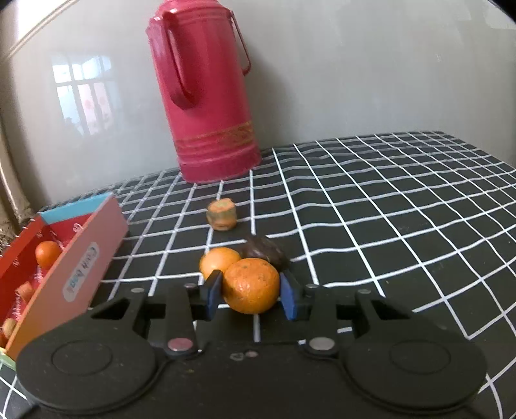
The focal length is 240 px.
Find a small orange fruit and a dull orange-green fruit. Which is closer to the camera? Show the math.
Small orange fruit: at (219, 258), depth ~ 17.1 cm
Dull orange-green fruit: at (251, 281), depth ~ 12.8 cm
Depths: 12.8 < 17.1
Answer: dull orange-green fruit
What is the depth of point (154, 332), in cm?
14.8
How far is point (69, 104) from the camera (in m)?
0.41
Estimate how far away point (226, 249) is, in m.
0.18
